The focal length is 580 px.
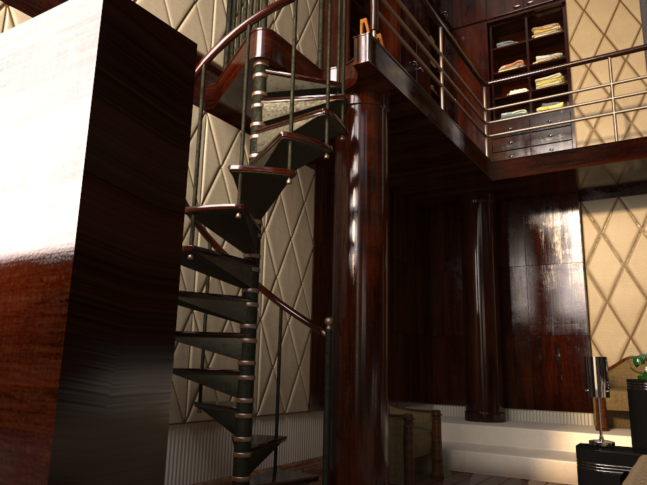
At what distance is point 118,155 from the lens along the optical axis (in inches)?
52.9

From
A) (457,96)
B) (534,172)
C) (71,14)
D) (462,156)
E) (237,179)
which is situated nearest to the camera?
(71,14)

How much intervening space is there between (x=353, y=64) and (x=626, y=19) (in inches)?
138

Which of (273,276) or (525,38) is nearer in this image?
(273,276)

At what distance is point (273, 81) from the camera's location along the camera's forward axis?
299 centimetres

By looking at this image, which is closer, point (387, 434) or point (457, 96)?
point (387, 434)

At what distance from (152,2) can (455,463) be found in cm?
349

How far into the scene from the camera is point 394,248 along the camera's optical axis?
16.2 feet

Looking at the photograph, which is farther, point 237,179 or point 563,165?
point 563,165

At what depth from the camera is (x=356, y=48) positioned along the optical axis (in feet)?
9.86

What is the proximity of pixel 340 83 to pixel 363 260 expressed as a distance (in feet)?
3.12

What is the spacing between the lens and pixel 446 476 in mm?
3848

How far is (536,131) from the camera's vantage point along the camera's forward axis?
17.9 feet

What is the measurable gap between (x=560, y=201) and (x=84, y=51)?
4.56 metres

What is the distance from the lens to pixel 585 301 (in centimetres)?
482

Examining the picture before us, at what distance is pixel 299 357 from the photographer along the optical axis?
13.2 ft

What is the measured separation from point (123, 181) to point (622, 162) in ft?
13.1

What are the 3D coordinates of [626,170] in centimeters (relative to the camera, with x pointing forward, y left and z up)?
(445, -231, 55)

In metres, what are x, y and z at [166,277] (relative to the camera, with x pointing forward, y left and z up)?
(1.44, 0.39, -0.09)

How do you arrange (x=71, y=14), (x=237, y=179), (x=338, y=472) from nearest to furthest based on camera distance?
(x=71, y=14) < (x=237, y=179) < (x=338, y=472)

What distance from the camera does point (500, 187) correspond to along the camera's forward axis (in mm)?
4936

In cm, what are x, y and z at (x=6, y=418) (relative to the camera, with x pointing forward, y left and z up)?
(124, 67, -37)

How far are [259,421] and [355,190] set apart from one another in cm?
157
